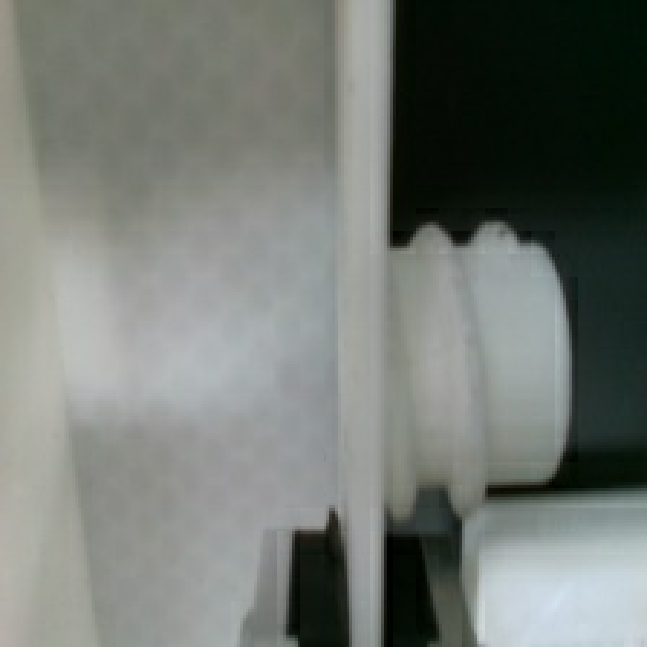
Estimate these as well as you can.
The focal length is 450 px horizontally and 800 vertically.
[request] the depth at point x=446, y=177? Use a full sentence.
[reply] The distance between the lens and point x=446, y=177 is 93 millimetres.
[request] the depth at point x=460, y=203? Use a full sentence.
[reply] The distance between the lens and point x=460, y=203 is 94 millimetres.
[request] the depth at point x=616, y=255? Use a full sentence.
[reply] The distance between the lens and point x=616, y=255 is 96 millimetres.
